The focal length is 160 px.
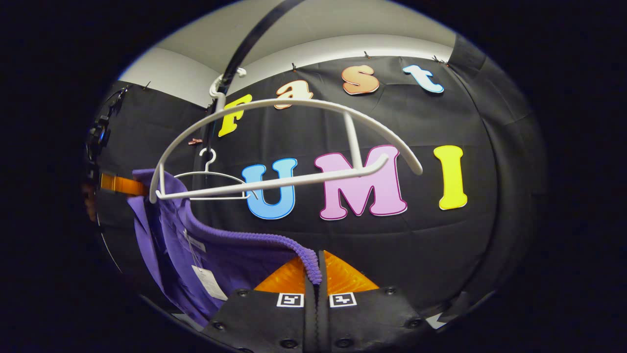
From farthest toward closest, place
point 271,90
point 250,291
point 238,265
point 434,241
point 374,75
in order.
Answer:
point 271,90
point 374,75
point 434,241
point 238,265
point 250,291

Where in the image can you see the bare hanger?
[294, 146]

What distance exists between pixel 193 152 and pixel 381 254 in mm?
1302

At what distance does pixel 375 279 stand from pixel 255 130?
1.012 meters

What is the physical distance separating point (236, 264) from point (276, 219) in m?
0.543

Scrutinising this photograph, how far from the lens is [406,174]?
555mm

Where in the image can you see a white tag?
(208, 282)

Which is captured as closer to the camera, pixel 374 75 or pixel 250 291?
pixel 250 291

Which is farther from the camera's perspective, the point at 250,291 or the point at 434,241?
the point at 434,241

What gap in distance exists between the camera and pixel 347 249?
579 mm

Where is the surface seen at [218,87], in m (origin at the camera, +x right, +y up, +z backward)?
(-0.134, 0.147, -0.153)

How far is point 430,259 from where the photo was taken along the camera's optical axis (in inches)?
18.83

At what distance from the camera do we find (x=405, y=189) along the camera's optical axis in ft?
1.805

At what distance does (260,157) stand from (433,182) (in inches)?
31.55

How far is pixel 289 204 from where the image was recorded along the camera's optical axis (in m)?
0.666

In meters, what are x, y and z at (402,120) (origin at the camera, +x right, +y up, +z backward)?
(0.387, 0.297, -0.571)

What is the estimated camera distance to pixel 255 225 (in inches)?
28.35

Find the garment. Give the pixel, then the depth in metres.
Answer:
(220,250), 0.147 metres

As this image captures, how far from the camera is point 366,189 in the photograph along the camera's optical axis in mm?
577

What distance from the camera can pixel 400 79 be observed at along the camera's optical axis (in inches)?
22.58
